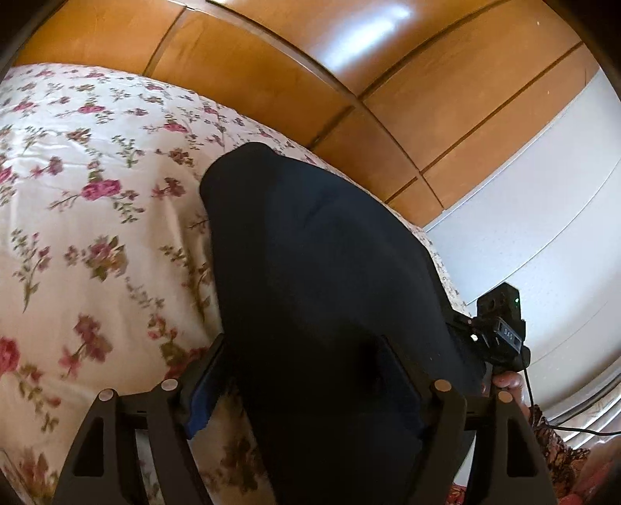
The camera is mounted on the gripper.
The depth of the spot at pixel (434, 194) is 82 centimetres.
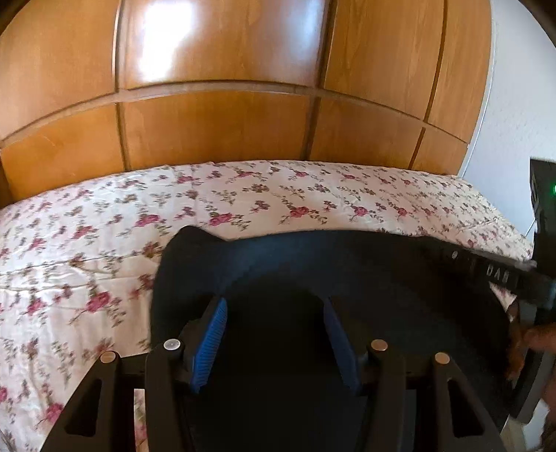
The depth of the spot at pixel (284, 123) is 44 centimetres.
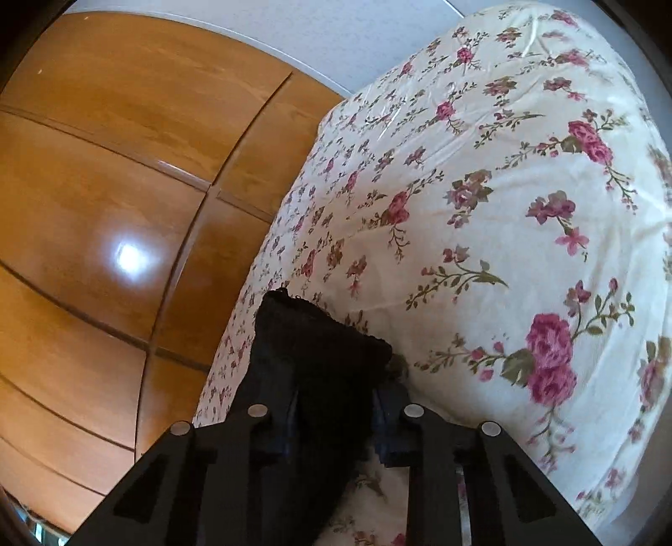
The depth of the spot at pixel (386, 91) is 27 centimetres.
